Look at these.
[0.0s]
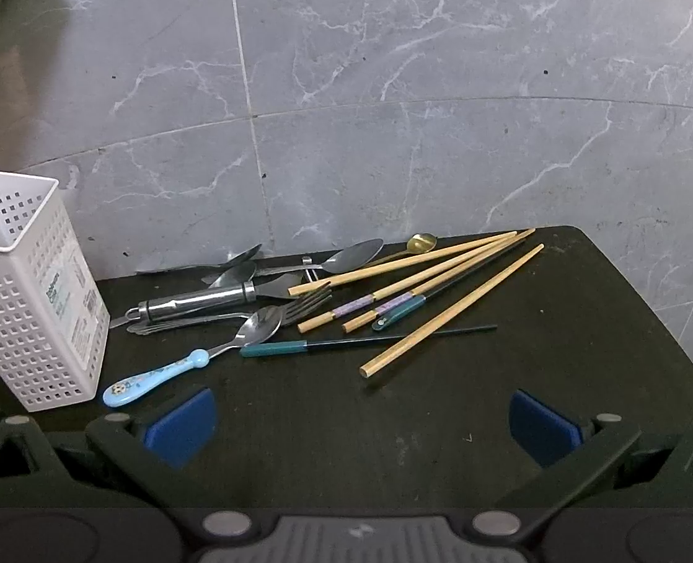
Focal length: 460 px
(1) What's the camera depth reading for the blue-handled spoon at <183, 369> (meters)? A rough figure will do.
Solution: roughly 0.31 m
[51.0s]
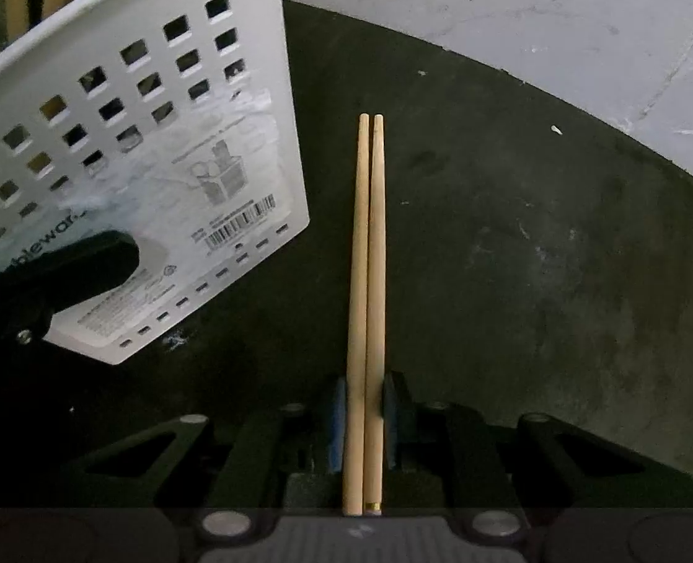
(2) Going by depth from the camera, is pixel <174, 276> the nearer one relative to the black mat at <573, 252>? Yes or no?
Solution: yes
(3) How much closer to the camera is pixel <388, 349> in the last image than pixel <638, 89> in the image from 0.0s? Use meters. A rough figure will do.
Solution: 0.17 m
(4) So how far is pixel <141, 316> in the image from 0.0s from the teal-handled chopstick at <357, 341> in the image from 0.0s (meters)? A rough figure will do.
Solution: roughly 0.18 m
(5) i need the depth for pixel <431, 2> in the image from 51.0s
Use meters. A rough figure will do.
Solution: roughly 0.21 m
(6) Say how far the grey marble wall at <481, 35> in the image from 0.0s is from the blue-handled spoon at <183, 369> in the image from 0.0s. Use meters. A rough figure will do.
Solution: roughly 0.35 m
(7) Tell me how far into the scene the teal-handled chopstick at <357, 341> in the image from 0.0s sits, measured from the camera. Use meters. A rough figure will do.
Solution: roughly 0.33 m
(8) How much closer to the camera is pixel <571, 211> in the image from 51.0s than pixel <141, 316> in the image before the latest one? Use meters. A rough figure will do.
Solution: 0.16 m
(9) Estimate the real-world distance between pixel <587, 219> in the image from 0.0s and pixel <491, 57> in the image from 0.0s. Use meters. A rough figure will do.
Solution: roughly 0.21 m
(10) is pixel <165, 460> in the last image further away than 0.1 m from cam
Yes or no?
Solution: no
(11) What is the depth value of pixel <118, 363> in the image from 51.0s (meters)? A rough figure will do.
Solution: roughly 0.18 m
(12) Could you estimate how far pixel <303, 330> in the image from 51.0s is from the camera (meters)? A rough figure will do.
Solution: roughly 0.18 m
